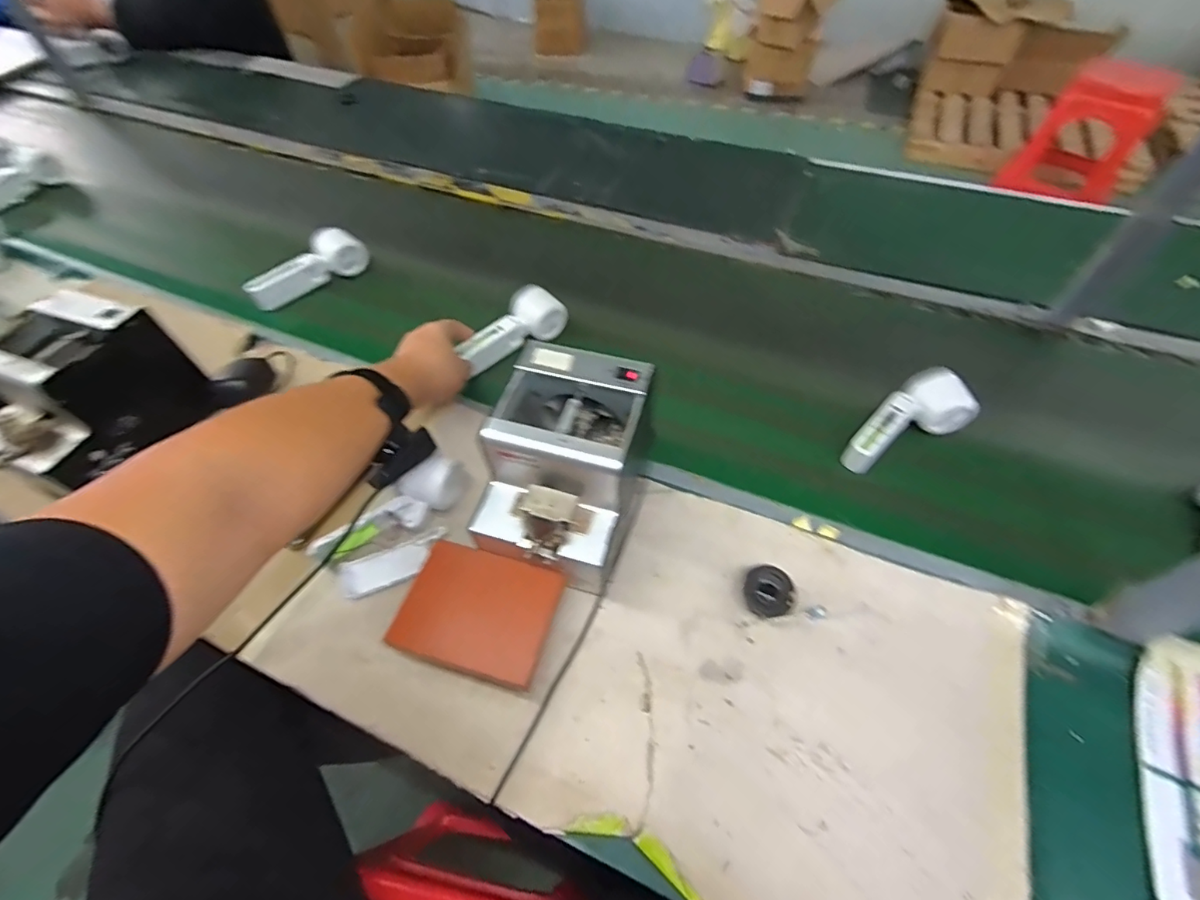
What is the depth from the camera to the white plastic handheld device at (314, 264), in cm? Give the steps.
Opposite edges: (244, 292), (363, 242)
True size parallel to the image plane ~ 19.3 cm
Size in the image = sqrt((363 - 244)**2 + (292 - 242)**2) = 129 px
Focal length ~ 530 px
Depth = focal length * true size / size in the image = 530 * 19.3 / 129 = 79.3 cm
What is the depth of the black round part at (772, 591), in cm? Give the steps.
Opposite edges: (768, 564), (768, 618)
True size parallel to the image plane ~ 5.1 cm
Size in the image = 618 - 564 = 54 px
Depth = focal length * true size / size in the image = 530 * 5.1 / 54 = 50.1 cm
